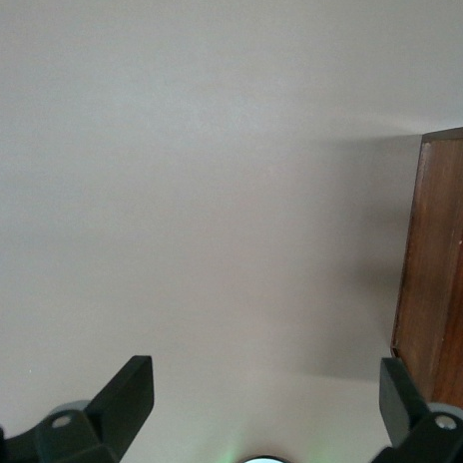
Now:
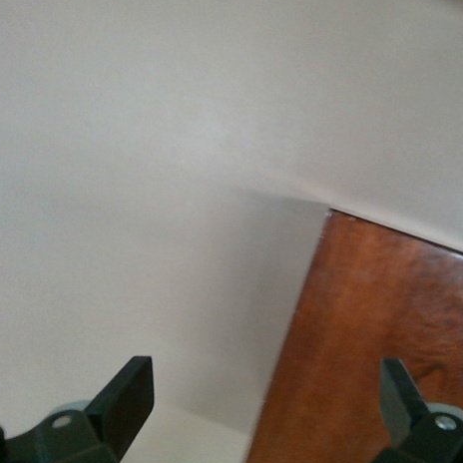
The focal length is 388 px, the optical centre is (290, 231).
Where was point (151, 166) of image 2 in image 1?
[222, 139]
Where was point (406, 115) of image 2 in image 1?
out of view
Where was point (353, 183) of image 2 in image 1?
[441, 105]
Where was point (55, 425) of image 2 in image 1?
on the gripper
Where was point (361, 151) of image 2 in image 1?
[444, 68]
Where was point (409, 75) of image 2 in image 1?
out of view
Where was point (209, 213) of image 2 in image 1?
[295, 173]
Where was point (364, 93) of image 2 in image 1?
[435, 3]
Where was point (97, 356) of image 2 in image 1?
[212, 345]
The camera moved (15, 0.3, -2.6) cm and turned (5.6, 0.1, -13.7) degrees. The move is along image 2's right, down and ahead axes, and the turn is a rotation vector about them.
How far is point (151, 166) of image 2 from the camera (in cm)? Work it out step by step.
In image 1: (222, 139)
Lens distortion: small
Corrected for the turn = (222, 139) rotated by (-5.6, -0.1, 13.7) degrees = (241, 165)
Parallax in x = 241 - 151 = 90 px
Pixels from centre = 241 - 290 = -49 px
Depth = (focal length × move right - pixels from centre × move ahead) / parallax = (388 × 15 - (-49) × (-2.6)) / 90 = (5820 - 127.4) / 90 = 5692.6 / 90 = 63.3 cm
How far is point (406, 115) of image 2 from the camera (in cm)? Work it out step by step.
In image 1: out of view, so can't triangulate
Depth ≈ 57.6 cm
